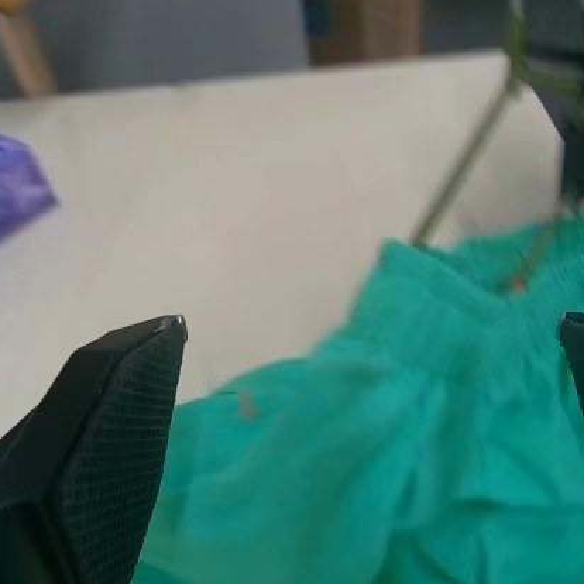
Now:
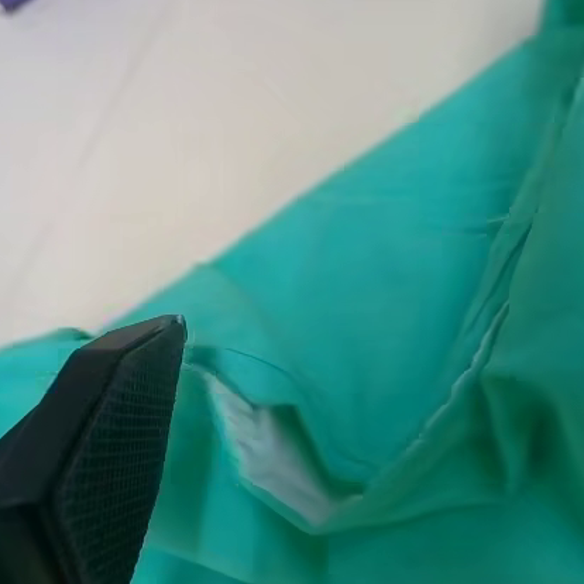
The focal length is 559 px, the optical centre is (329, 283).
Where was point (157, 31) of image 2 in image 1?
[82, 315]
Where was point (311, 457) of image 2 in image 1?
out of view
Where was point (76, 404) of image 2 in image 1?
on the gripper
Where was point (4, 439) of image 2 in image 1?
on the gripper
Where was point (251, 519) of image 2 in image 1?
out of view
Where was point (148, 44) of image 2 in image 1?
[76, 327]
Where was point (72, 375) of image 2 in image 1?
on the gripper
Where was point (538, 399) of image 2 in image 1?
out of view
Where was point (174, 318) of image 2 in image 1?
on the gripper
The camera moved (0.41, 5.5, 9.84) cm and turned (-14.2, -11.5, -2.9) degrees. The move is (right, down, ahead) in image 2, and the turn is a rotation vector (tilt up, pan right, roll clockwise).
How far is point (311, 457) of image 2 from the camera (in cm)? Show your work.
Same point in image 1: out of view, so can't triangulate
Depth by eye: about 10.4 cm
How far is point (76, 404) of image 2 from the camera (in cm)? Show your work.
Same point in image 1: it moves with the camera, so can't triangulate
Depth by eye: about 6.7 cm
